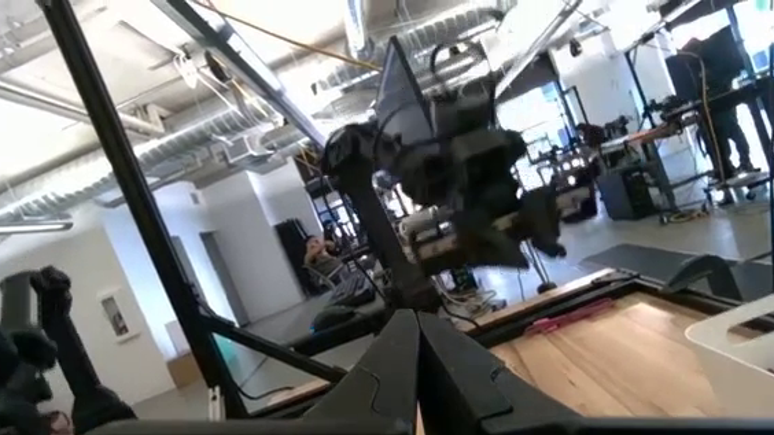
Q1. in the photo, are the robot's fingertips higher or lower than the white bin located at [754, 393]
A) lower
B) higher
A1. B) higher

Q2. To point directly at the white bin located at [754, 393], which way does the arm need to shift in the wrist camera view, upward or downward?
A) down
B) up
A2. A) down

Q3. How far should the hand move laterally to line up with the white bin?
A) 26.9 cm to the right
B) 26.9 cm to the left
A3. A) 26.9 cm to the right

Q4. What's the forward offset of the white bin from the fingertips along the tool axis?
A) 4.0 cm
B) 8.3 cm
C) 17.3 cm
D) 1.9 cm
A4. C) 17.3 cm

